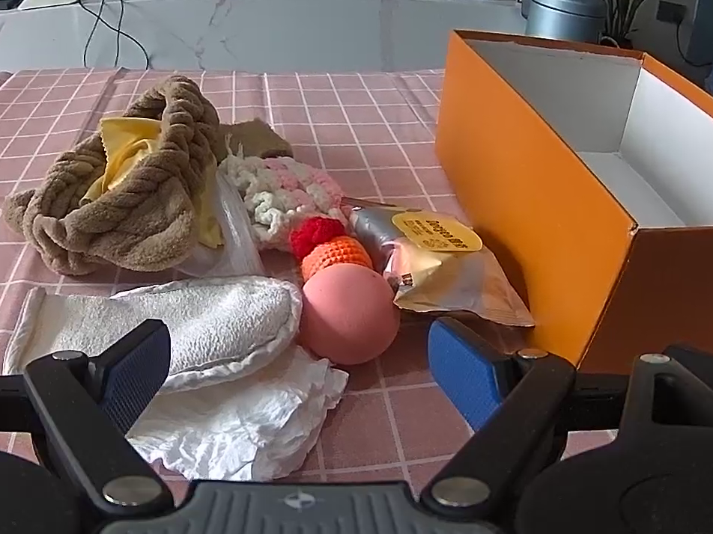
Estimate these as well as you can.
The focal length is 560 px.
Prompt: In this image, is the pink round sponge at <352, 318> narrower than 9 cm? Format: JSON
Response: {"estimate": true}

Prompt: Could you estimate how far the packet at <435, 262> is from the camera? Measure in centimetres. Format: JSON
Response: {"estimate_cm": 29.7}

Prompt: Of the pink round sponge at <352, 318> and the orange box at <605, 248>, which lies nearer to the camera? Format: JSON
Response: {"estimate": "orange box"}

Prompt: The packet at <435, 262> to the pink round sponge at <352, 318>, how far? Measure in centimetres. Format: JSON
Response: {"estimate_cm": 6.0}

